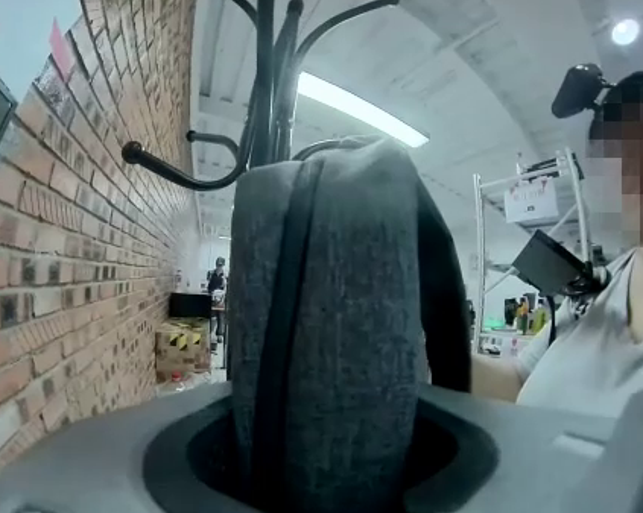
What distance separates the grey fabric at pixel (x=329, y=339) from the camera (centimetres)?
7 cm
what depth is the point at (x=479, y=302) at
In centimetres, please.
123 cm
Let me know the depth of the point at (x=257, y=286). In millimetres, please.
76 mm
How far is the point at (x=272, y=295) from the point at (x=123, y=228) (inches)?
38 in
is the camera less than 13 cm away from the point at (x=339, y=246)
yes
